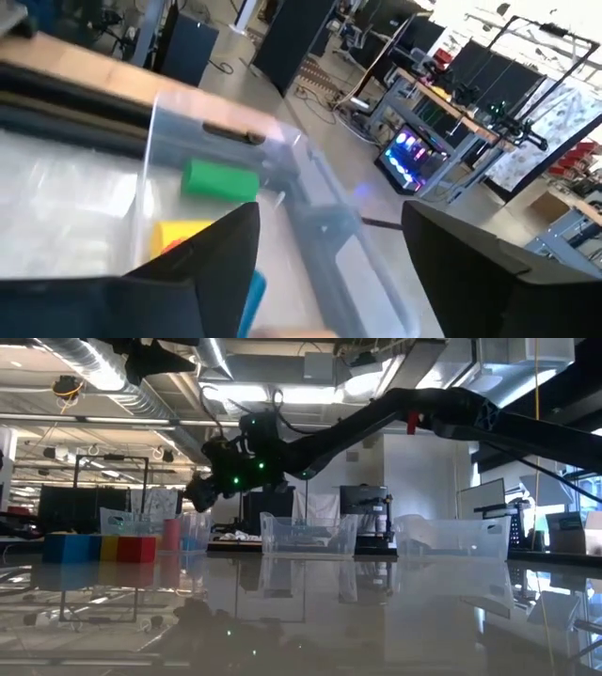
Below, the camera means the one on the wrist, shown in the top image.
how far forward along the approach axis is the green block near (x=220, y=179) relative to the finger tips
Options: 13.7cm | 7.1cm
13.7cm
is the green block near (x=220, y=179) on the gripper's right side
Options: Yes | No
No
